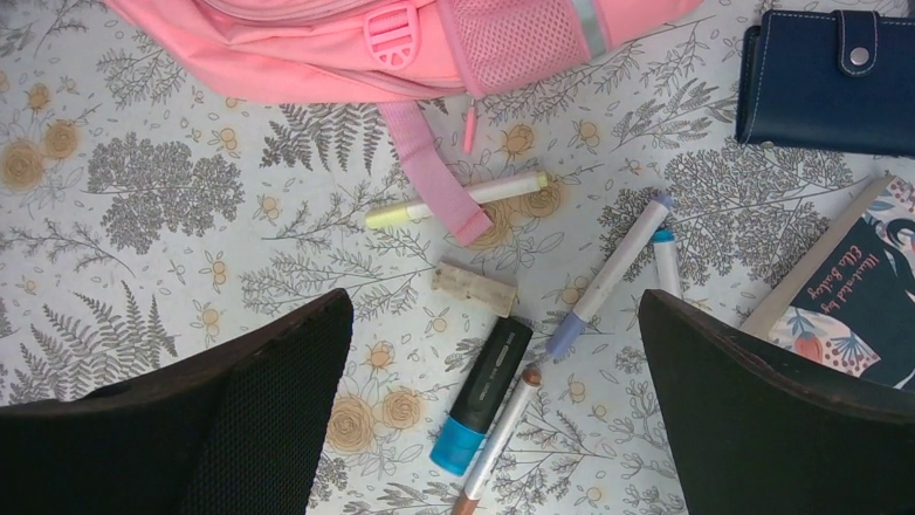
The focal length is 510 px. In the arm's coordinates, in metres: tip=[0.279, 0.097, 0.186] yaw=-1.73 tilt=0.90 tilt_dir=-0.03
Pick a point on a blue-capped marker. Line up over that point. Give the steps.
Blue-capped marker: pixel (480, 404)
Going straight down, the gripper lands at: (545, 271)
Gap right in the picture ≈ -0.041 m
Gap up in the picture ≈ -0.085 m
Picture right, in the arm's axes = (cos(yaw), sin(yaw)) = (cos(-1.73), sin(-1.73)) = (-0.159, -0.987)
Picture up, in the arm's axes = (-sin(yaw), cos(yaw)) = (0.987, -0.159)
Move = gap right * picture right + gap up * picture up = -0.041 * (-0.159, -0.987) + (-0.085) * (0.987, -0.159) = (-0.077, 0.054) m
Goal = tip + move = (0.279, 0.097) + (-0.077, 0.054) = (0.202, 0.151) m
Length of the move = sqrt((-0.077)^2 + 0.054^2) = 0.094 m
Already lined up (within 0.02 m)? 0.094 >= 0.02, so no
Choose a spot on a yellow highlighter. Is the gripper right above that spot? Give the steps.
Yellow highlighter: pixel (504, 187)
Going straight down, the gripper lands at: (545, 271)
Gap right in the picture ≈ -0.025 m
Gap up in the picture ≈ 0.053 m
Picture right, in the arm's axes = (cos(yaw), sin(yaw)) = (cos(-1.73), sin(-1.73)) = (-0.159, -0.987)
Picture up, in the arm's axes = (-sin(yaw), cos(yaw)) = (0.987, -0.159)
Move = gap right * picture right + gap up * picture up = -0.025 * (-0.159, -0.987) + 0.053 * (0.987, -0.159) = (0.056, 0.016) m
Goal = tip + move = (0.279, 0.097) + (0.056, 0.016) = (0.335, 0.113) m
Length of the move = sqrt(0.056^2 + 0.016^2) = 0.058 m
Lined up (within 0.02 m)? 0.058 >= 0.02, so no
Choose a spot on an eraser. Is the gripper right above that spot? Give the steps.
Eraser: pixel (476, 286)
Going straight down, the gripper lands at: (545, 271)
Gap right in the picture ≈ -0.043 m
Gap up in the picture ≈ -0.010 m
Picture right, in the arm's axes = (cos(yaw), sin(yaw)) = (cos(-1.73), sin(-1.73)) = (-0.159, -0.987)
Picture up, in the arm's axes = (-sin(yaw), cos(yaw)) = (0.987, -0.159)
Move = gap right * picture right + gap up * picture up = -0.043 * (-0.159, -0.987) + (-0.010) * (0.987, -0.159) = (-0.003, 0.044) m
Goal = tip + move = (0.279, 0.097) + (-0.003, 0.044) = (0.276, 0.141) m
Length of the move = sqrt((-0.003)^2 + 0.044^2) = 0.044 m
Lined up (within 0.02 m)? 0.044 >= 0.02, so no
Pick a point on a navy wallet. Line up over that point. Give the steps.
Navy wallet: pixel (847, 81)
Going straight down, the gripper lands at: (545, 271)
Gap right in the picture ≈ 0.174 m
Gap up in the picture ≈ 0.109 m
Picture right, in the arm's axes = (cos(yaw), sin(yaw)) = (cos(-1.73), sin(-1.73)) = (-0.159, -0.987)
Picture up, in the arm's axes = (-sin(yaw), cos(yaw)) = (0.987, -0.159)
Move = gap right * picture right + gap up * picture up = 0.174 * (-0.159, -0.987) + 0.109 * (0.987, -0.159) = (0.080, -0.189) m
Goal = tip + move = (0.279, 0.097) + (0.080, -0.189) = (0.359, -0.092) m
Length of the move = sqrt(0.080^2 + (-0.189)^2) = 0.205 m
Already lined up (within 0.02 m)? 0.205 >= 0.02, so no
